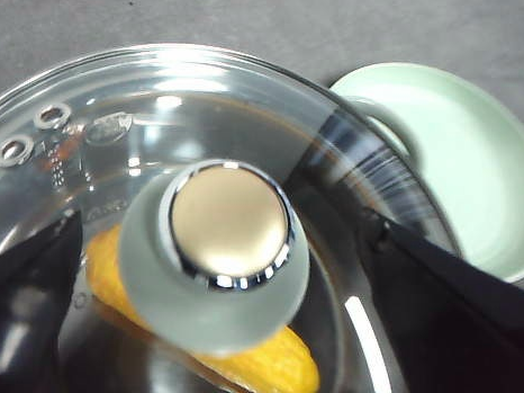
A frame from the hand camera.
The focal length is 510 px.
### Trimming the picture strip by strip from its bottom, does the lid at (83,139) survive longer than the corn at (278,365)? Format: JSON
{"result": "yes"}

### Which way should the wrist shift in the image, right or left, to go from hovering above the corn at (278,365) to hovering above the lid at (83,139)? Format: JSON
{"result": "left"}

### If I want to set a napkin beside the corn at (278,365) on the side facing the lid at (83,139), which side of the corn at (278,365) is that in the image, right or left? Format: JSON
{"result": "left"}

